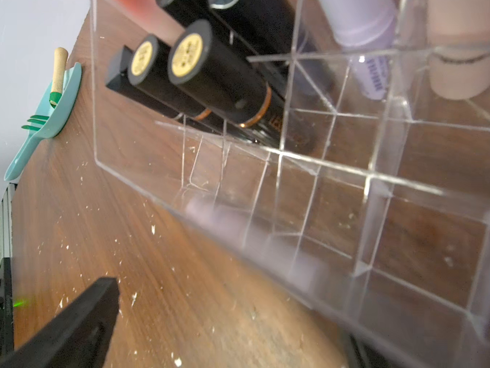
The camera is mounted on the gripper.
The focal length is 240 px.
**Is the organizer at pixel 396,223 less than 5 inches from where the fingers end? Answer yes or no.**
Yes

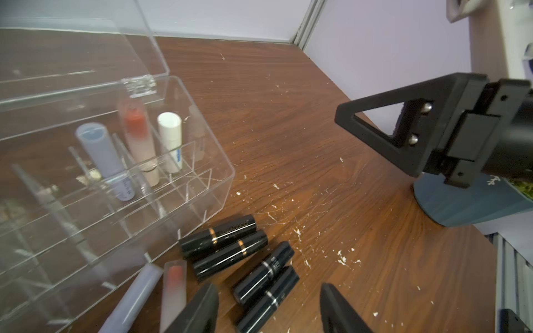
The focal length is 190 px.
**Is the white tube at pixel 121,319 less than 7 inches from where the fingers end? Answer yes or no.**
Yes

